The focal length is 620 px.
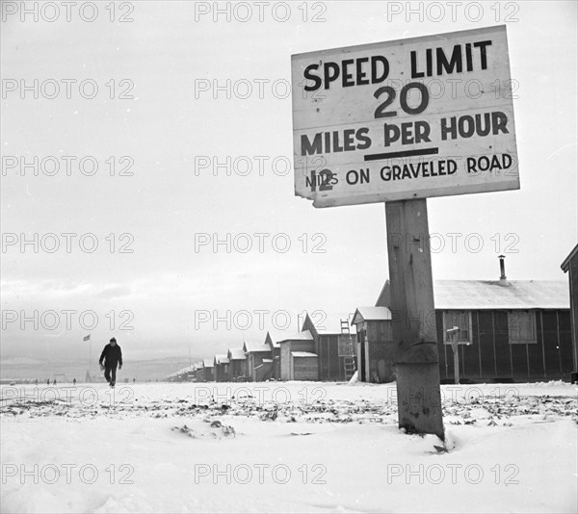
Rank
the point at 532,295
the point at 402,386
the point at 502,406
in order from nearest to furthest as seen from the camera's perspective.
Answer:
the point at 402,386
the point at 502,406
the point at 532,295

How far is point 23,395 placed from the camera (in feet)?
48.3

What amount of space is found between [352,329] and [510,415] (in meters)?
38.2

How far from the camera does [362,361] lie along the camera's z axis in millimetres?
33625

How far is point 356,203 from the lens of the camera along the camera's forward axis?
5672 millimetres

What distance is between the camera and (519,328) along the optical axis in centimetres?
3378

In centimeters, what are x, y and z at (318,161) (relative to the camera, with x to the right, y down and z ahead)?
(27, -90, 577)

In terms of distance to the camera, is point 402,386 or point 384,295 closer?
point 402,386

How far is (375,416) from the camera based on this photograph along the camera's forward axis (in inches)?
278

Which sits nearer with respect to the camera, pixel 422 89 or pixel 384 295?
pixel 422 89

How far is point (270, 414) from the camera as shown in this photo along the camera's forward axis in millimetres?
7355

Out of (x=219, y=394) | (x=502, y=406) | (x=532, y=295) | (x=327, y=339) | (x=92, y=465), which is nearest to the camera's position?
(x=92, y=465)

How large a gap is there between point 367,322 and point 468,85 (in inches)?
1096

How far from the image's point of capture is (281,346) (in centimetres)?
4916

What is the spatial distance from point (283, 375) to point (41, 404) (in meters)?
38.9

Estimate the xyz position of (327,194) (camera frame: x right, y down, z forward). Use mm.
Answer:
(353, -577, 5734)

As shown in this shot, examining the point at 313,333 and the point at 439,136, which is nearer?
the point at 439,136

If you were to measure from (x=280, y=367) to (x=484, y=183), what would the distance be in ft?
150

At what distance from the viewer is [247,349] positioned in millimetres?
57719

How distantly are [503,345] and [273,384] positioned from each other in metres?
14.3

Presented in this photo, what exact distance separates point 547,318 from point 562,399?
24.3 m

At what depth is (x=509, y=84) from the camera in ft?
17.9

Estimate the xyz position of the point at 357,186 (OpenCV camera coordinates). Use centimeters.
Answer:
(63, -65, 566)
